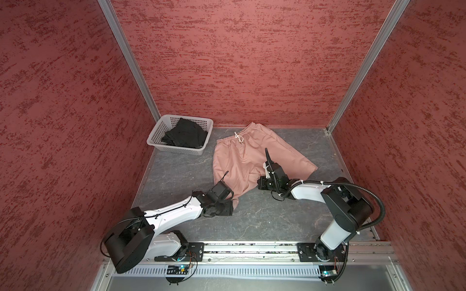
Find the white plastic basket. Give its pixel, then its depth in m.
(164, 123), 1.160 m
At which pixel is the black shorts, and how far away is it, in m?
(181, 134), 1.080 m
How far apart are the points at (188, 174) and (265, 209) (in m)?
0.465
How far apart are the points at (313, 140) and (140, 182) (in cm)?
110.6
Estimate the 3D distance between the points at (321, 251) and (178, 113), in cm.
107.9
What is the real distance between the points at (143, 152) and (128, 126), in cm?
20.1
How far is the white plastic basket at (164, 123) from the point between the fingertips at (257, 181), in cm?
71.4
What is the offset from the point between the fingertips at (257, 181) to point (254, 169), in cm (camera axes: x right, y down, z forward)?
-1.7, -6.0, 3.1
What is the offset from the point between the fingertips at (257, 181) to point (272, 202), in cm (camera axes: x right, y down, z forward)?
6.9, 9.7, -5.1
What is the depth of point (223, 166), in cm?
100.9
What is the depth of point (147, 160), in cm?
110.1
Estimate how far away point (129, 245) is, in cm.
41.4
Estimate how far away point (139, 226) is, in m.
0.467
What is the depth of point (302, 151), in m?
1.109
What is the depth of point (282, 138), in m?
1.155
